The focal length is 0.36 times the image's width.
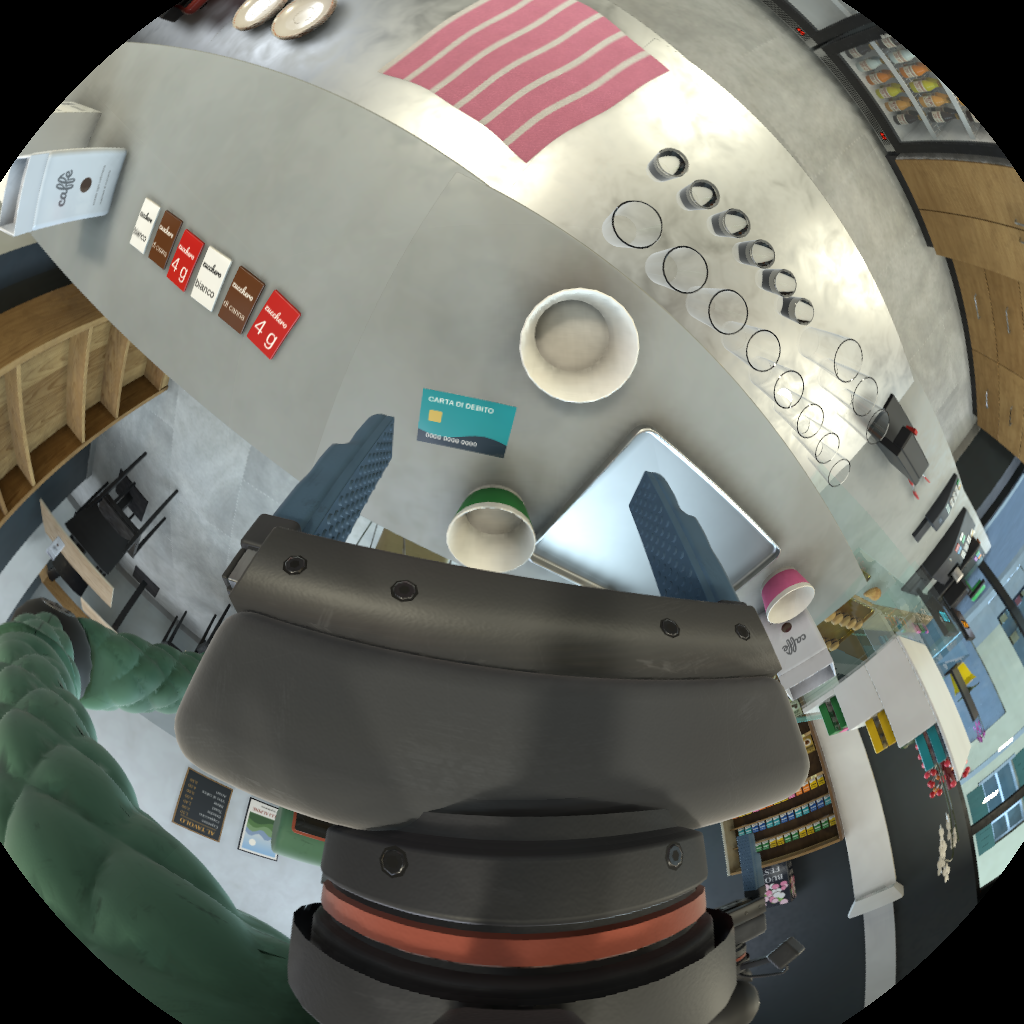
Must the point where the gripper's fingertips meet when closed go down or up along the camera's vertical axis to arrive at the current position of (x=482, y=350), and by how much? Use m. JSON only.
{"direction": "up", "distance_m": 0.115}

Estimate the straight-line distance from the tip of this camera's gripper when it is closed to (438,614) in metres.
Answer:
0.102

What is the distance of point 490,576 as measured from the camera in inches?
2.62

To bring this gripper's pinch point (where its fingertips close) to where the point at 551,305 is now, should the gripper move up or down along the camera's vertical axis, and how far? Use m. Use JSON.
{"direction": "up", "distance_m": 0.143}

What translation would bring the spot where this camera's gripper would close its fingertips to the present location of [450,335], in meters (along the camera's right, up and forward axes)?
(-0.054, 0.126, 0.128)

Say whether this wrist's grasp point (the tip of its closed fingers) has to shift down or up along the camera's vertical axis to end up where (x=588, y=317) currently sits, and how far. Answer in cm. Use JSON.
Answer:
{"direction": "up", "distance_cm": 13.6}

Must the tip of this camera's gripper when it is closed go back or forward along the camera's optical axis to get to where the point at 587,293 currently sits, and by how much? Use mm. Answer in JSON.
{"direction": "forward", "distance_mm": 68}

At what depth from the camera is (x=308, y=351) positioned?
0.282 metres

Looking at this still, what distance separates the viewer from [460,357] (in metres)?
0.291

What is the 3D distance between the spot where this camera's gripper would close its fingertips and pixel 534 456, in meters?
0.200

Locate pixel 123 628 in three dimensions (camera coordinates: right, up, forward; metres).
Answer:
(-4.175, -1.252, 2.191)

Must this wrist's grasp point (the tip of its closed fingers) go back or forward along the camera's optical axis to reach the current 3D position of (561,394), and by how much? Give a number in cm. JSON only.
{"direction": "forward", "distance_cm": 11.2}

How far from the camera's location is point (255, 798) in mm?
2593

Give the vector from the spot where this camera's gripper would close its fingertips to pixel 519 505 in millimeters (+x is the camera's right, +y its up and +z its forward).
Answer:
(4, -15, 197)

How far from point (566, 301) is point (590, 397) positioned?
0.272ft

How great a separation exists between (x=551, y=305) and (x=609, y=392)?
0.086m

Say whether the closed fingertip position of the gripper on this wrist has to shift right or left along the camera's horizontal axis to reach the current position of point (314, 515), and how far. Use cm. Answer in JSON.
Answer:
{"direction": "left", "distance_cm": 5.4}

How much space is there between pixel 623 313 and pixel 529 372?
0.264 feet

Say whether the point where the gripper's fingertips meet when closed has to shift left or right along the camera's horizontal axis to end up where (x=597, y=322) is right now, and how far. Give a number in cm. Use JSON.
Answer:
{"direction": "right", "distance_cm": 6.6}

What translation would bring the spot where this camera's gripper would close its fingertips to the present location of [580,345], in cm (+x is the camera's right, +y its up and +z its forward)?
(5.3, 11.7, 12.7)
